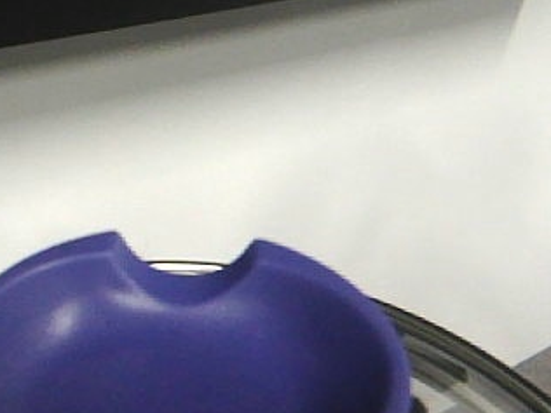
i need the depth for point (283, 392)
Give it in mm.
107 mm
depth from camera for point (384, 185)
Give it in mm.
468 mm
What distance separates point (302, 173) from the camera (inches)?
16.7 in
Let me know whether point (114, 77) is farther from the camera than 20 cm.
Yep
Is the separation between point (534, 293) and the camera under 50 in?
Yep
